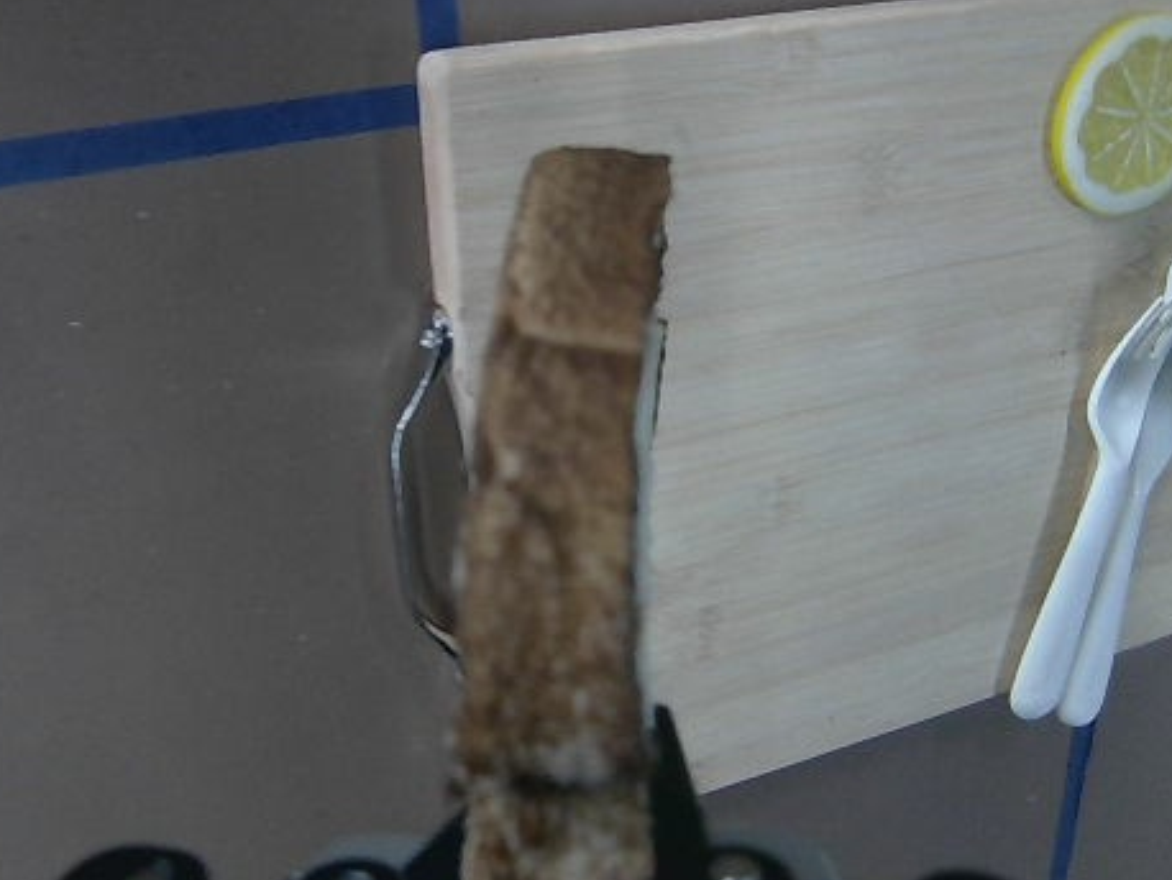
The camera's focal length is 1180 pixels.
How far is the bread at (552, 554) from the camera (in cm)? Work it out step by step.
Physical span: about 1.6 cm
Edge pixels: (462, 552), (636, 557)
Span in the image = sqrt((636 - 462)^2 + (557 - 552)^2) = 174 px
Depth = focal length * physical span / span in the image = 1180 * 1.6 / 174 = 10.9 cm
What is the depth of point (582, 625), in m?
0.10
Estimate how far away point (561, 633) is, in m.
0.10
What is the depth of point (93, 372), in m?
0.28
